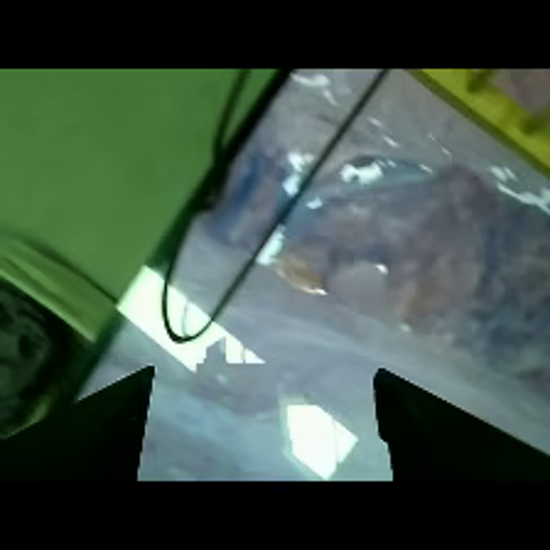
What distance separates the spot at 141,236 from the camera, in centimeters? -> Depth: 38.9 cm.
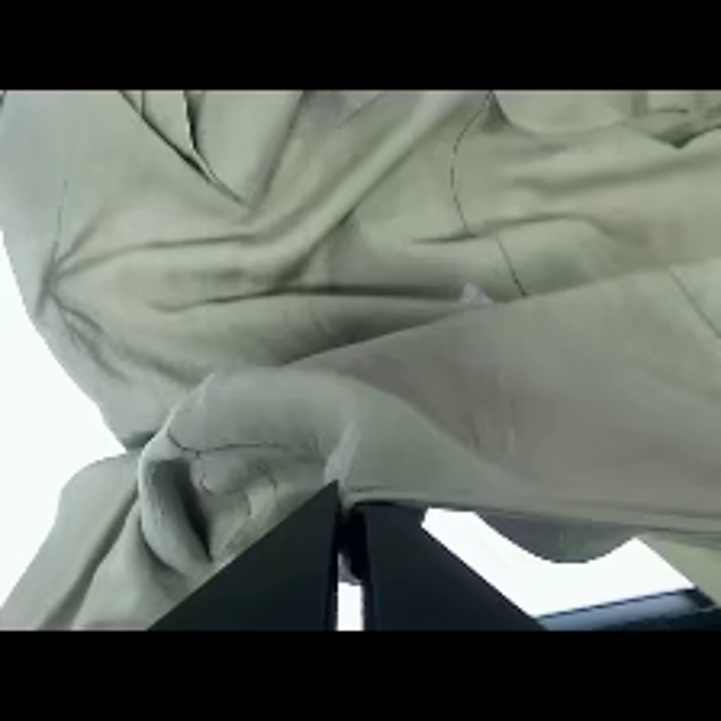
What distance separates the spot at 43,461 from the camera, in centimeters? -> Depth: 43.3 cm.
